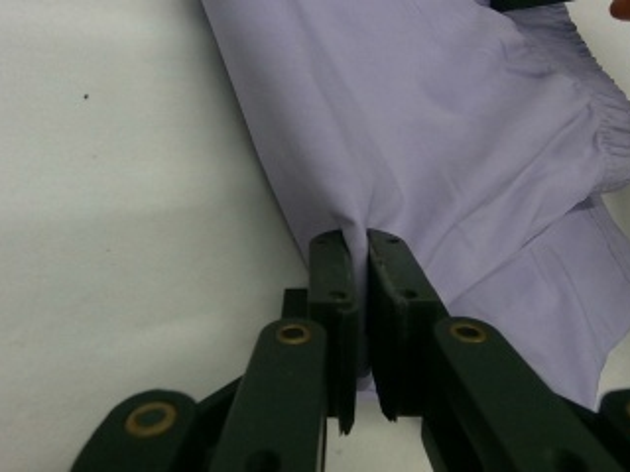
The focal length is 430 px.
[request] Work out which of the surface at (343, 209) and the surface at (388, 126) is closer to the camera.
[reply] the surface at (343, 209)
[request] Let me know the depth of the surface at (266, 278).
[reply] 5.0 inches
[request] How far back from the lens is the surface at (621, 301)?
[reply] 8.0 inches
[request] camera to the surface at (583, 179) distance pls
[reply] 7.2 inches
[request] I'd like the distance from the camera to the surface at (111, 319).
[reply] 4.1 inches
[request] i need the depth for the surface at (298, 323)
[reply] 2.9 inches
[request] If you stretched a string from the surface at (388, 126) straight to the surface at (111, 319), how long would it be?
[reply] 4.6 inches
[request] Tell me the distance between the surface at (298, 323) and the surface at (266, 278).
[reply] 2.1 inches
